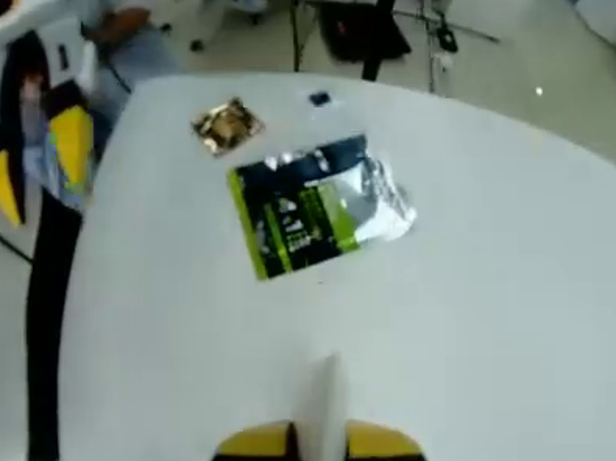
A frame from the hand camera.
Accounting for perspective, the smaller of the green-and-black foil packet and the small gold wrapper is the small gold wrapper.
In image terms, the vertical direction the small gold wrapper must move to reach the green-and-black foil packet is down.
